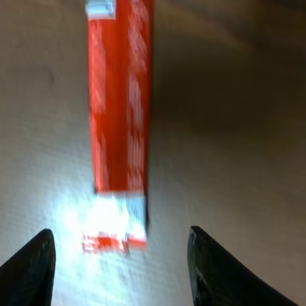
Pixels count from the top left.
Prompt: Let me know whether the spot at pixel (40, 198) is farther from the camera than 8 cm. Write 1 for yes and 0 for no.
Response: 1

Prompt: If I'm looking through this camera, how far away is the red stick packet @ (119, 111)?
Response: The red stick packet @ (119, 111) sits 12.9 cm from the camera.

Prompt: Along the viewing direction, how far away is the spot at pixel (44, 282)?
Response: In this image, the depth of the spot at pixel (44, 282) is roughly 7.3 cm.

